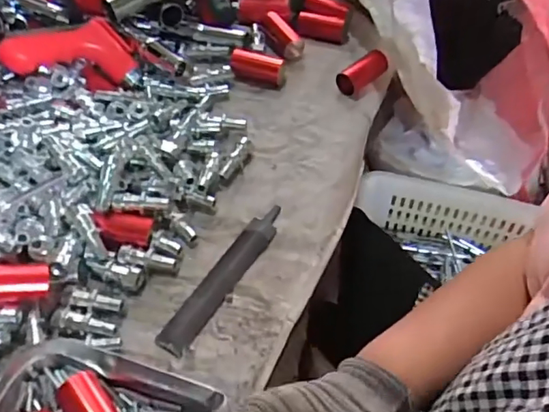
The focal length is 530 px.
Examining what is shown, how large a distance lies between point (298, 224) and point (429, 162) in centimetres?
47.3

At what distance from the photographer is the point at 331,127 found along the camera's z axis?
581 millimetres

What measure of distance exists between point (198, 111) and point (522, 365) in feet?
1.379

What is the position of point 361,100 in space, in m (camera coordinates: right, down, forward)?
(0.101, -0.122, 0.606)

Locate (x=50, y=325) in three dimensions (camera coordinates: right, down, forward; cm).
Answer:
(-18.4, 9.8, 44.5)

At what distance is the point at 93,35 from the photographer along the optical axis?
1.902ft

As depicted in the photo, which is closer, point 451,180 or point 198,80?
point 198,80

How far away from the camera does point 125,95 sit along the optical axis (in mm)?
582

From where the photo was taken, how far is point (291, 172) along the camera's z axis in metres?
0.544

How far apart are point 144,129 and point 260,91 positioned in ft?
0.502

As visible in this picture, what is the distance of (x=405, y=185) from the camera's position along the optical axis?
0.938 metres

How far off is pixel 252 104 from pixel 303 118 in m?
0.062

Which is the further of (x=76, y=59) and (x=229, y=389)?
(x=76, y=59)

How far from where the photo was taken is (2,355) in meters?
0.444

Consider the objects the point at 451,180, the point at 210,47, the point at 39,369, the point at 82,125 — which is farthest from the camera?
the point at 451,180

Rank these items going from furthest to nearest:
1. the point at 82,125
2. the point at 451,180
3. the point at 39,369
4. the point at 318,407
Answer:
1. the point at 451,180
2. the point at 82,125
3. the point at 39,369
4. the point at 318,407

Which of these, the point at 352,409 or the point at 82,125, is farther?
the point at 82,125

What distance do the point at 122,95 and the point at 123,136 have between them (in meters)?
0.071

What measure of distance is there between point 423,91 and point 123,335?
41.6 centimetres

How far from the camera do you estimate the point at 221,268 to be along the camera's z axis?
0.480 meters

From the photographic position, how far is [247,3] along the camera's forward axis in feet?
2.284

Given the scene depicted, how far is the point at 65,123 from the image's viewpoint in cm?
53.9

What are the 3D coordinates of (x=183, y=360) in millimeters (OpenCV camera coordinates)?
(-73, 124, 428)
